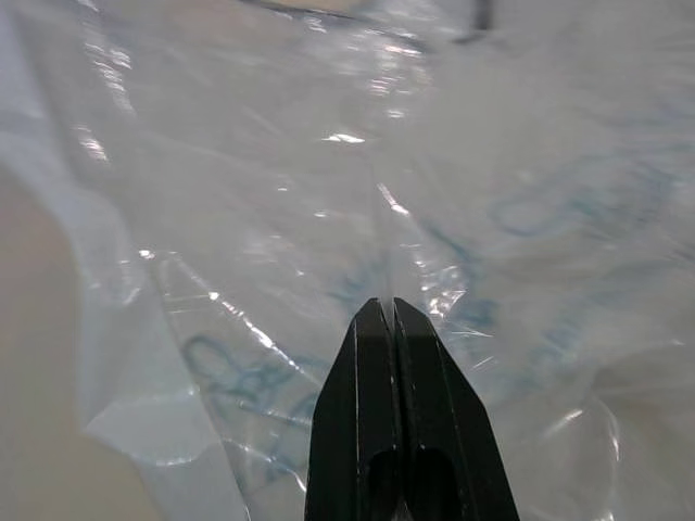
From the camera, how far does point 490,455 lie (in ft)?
0.211

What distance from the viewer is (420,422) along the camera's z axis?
67mm

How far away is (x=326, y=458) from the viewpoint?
6.6 cm

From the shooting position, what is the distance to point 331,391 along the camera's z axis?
0.248 feet

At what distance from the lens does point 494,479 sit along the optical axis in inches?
2.42

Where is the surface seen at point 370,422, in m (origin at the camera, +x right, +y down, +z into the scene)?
(0.004, 0.026, 0.068)

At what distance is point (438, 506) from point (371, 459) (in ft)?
0.042

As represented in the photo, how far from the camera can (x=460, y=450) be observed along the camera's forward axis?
6.4 cm

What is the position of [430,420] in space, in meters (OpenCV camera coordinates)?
(0.013, 0.025, 0.067)

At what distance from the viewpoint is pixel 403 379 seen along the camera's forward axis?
76 millimetres

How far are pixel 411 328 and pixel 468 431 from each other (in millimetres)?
24

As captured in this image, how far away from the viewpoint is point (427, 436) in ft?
0.213

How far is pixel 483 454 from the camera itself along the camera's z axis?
6.4 centimetres

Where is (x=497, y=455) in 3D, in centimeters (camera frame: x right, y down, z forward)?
(2.2, 3.0, 6.5)
